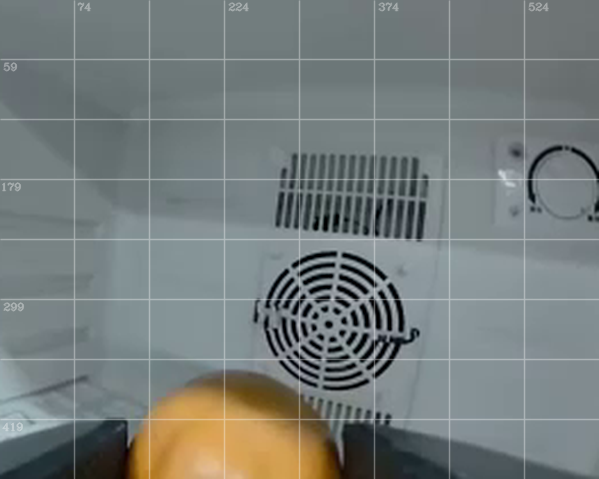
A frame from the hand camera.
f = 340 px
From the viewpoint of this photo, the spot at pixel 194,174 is 24 cm away.
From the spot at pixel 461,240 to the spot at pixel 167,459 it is 19 cm.
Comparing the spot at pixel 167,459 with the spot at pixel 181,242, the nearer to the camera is the spot at pixel 167,459.
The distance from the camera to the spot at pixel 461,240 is 20 cm.
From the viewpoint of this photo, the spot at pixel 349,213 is 22 cm away.
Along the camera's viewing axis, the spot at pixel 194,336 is 23 cm out.
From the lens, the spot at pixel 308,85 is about 21 cm away.
